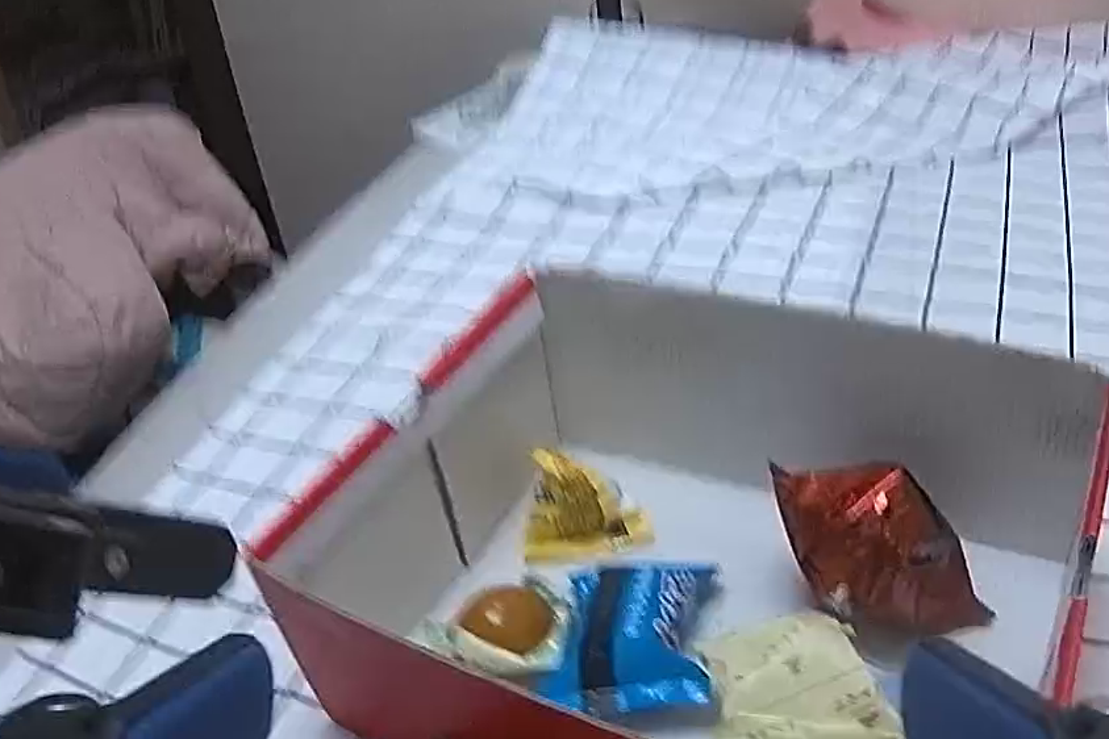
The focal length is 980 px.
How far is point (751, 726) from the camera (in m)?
0.325
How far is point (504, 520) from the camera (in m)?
0.497
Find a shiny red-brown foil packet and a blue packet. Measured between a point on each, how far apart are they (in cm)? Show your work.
Shiny red-brown foil packet: pixel (871, 539), depth ≈ 38.7 cm
Blue packet: pixel (622, 663), depth ≈ 37.9 cm
Gap in the image plane ≈ 11.2 cm
Depth gap = 38.7 - 37.9 = 0.8 cm
Distance = √(gap in the image plane² + depth gap²) = √(11.2² + 0.8²) = 11.2 cm
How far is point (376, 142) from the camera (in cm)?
132.6
